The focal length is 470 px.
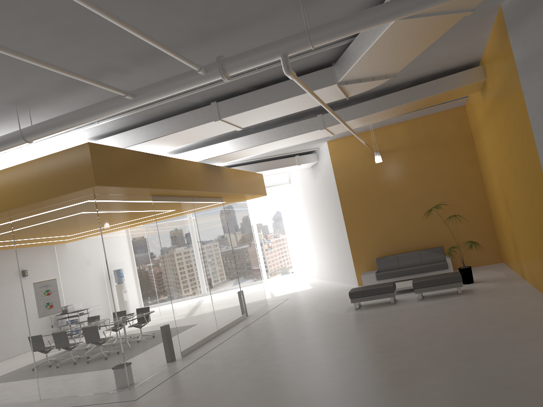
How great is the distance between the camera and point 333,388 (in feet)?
18.9

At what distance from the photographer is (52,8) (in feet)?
14.6

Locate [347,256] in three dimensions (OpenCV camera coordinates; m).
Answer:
(2.36, 1.65, 14.59)

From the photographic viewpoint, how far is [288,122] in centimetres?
1097

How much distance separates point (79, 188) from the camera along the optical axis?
24.1ft

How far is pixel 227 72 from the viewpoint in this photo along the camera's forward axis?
5569 mm

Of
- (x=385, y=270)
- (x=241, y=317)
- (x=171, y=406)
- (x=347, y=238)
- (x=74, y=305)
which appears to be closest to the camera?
(x=171, y=406)

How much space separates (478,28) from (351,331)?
5497 mm

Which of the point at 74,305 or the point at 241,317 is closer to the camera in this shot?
the point at 74,305

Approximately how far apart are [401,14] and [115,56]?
3.37m

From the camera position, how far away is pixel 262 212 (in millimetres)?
22070

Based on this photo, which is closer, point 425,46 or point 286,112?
point 425,46

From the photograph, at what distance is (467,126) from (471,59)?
4.65 metres

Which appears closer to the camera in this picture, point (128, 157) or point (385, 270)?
point (128, 157)

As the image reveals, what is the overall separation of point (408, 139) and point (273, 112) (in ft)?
22.0

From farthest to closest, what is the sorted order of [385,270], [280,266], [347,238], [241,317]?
[280,266], [347,238], [385,270], [241,317]

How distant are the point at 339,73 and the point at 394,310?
5.02 m

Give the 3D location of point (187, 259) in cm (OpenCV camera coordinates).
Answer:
(-185, 124, 1033)

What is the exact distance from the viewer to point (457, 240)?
13263mm

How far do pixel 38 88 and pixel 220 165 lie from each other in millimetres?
8362

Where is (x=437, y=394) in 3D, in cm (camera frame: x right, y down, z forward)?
(174, 200, 493)

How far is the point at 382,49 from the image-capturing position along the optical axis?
626cm

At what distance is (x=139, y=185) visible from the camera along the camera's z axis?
8.31 m
